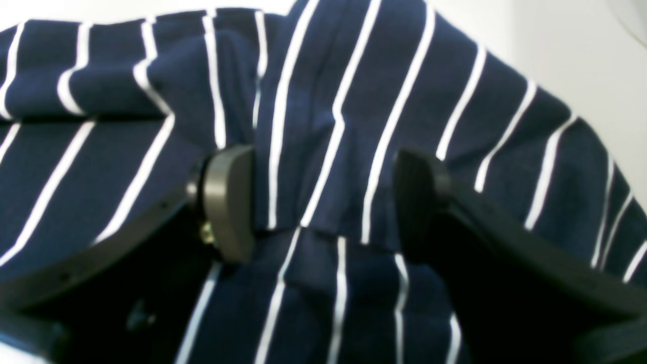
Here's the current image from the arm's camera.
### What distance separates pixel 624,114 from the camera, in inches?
7.2 in

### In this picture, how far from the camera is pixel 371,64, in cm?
13.1 cm

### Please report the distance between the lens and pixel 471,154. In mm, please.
130 mm

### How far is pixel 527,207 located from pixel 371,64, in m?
0.098 m

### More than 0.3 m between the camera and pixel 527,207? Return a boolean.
false

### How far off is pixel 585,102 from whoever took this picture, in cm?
17.7 cm

